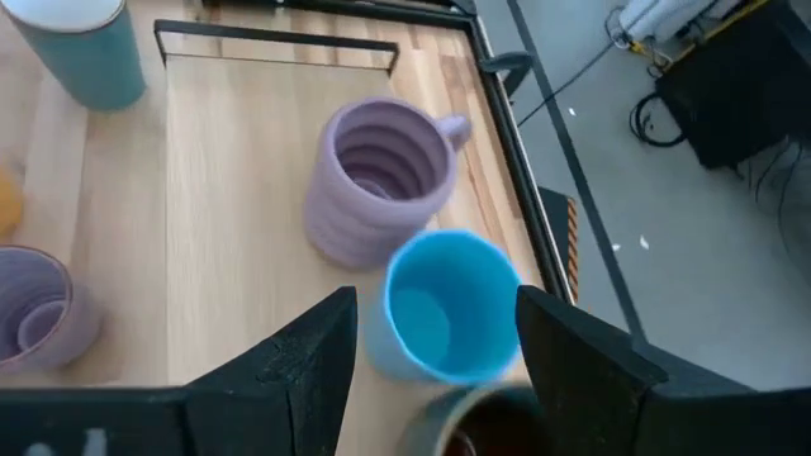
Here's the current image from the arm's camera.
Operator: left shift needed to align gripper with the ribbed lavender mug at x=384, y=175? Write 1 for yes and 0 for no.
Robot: 1
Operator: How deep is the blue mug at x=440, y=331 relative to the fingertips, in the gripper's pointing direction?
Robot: 17.2 cm in the pointing direction.
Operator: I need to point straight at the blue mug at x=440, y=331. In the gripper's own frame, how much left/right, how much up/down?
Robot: Go 1.8 cm to the right and 12.5 cm down.
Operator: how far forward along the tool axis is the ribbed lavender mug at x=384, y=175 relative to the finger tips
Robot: 19.5 cm or so.
